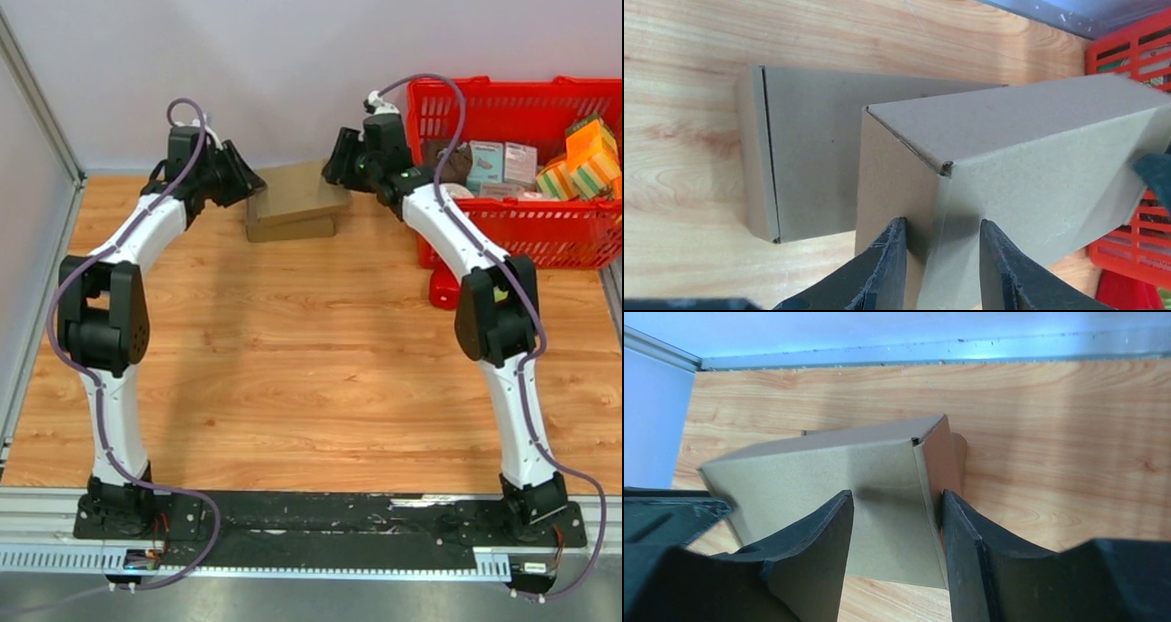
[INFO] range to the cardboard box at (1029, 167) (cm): 14.6
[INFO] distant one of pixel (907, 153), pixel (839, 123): pixel (839, 123)
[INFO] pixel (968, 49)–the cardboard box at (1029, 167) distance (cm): 23.2
